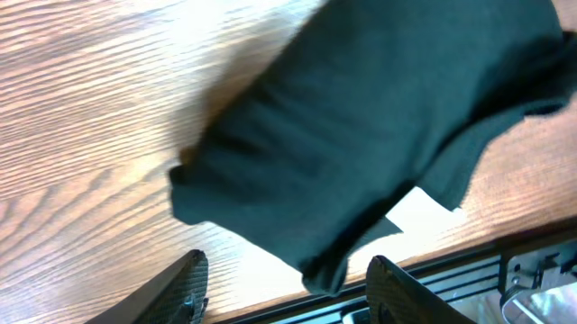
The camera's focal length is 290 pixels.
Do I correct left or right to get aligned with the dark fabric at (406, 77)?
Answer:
Going by the photo, right.
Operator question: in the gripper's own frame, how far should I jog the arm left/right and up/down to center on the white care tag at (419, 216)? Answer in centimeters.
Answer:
It's 12.6 cm to the right and 9.8 cm down in the gripper's frame.
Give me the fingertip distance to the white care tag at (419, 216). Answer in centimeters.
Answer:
Estimated at 22.5 cm.
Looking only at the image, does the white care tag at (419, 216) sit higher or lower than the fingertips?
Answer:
The white care tag at (419, 216) is higher in the image.
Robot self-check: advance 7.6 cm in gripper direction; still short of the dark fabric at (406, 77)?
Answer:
Yes
